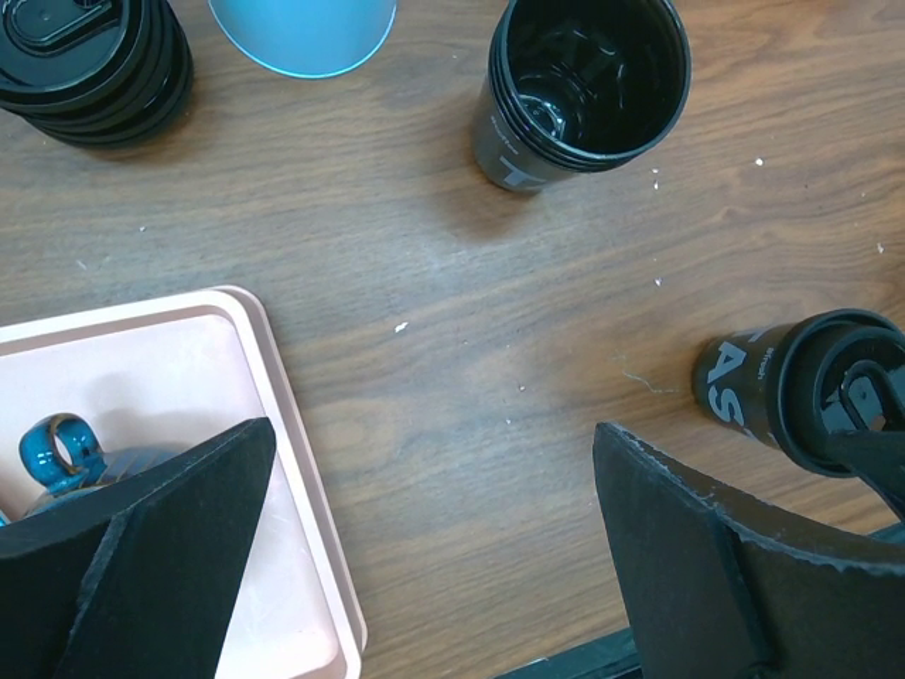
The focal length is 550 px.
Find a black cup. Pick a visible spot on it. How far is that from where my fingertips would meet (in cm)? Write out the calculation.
Where the fingertips would meet: at (431, 435), depth ≈ 14.8 cm
Black cup: at (818, 378), depth ≈ 27.3 cm
Forward = object depth − fingertip depth = 27.3 − 14.8 = 12.5 cm
Right of the fingertips ≈ 18.6 cm
Down from the fingertips ≈ -0.7 cm
Total distance = √(forward² + right² + down²) = √(12.5² + 18.6² + (-0.7)²) = 22.4 cm
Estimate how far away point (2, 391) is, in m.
0.271
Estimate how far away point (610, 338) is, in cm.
36.1
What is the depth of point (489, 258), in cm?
34.3
